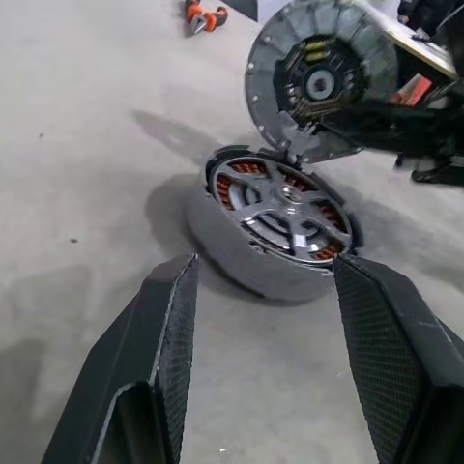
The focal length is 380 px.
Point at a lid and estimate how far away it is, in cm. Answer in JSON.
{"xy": [322, 79], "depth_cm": 22.7}
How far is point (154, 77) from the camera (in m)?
0.304
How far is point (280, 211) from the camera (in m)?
0.197
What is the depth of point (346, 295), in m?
0.096
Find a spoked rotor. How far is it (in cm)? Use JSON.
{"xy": [291, 207], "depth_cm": 20.3}
